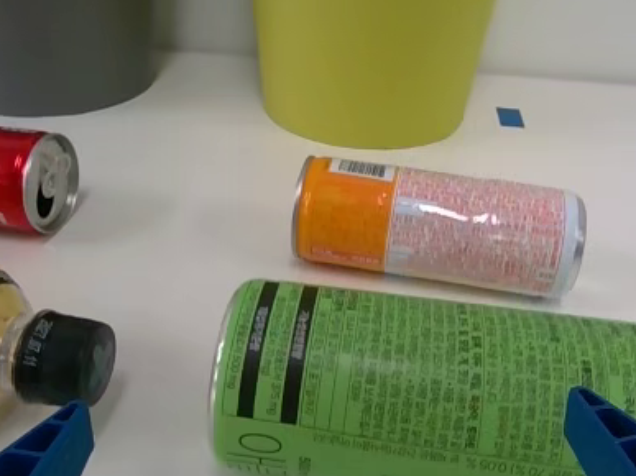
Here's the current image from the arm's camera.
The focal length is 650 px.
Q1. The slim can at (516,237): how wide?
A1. From the image, the width of the slim can at (516,237) is estimated at 50 mm.

